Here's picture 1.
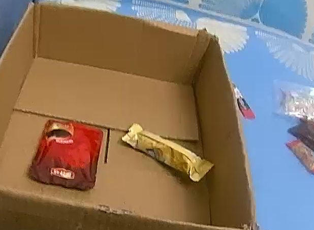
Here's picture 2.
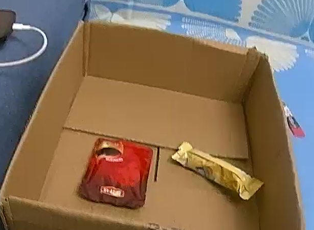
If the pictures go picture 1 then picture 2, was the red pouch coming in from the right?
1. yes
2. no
2
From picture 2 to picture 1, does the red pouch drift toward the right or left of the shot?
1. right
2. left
2
